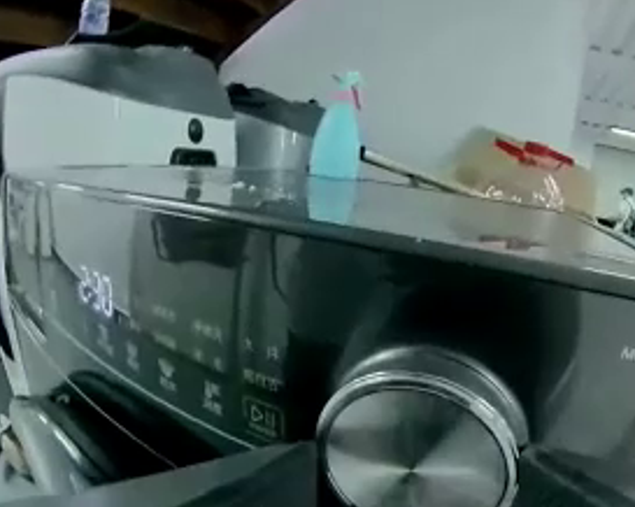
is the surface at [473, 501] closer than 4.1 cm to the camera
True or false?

false

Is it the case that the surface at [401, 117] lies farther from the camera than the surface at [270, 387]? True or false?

true

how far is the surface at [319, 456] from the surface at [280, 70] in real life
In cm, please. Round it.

192

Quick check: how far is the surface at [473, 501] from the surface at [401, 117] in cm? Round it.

166

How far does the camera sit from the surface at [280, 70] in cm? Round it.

173

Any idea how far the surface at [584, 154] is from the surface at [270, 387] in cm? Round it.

703

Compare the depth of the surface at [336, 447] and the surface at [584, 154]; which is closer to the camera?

surface at [336, 447]

